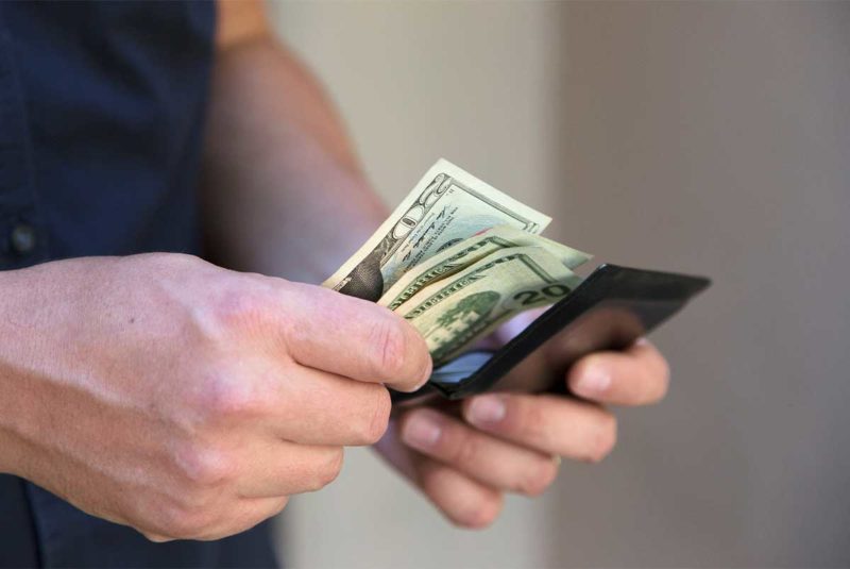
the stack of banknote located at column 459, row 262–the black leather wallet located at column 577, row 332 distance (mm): 72
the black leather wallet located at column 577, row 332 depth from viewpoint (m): 0.457
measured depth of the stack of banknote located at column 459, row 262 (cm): 40.7
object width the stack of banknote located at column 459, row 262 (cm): 6.2
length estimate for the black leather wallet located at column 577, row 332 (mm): 123
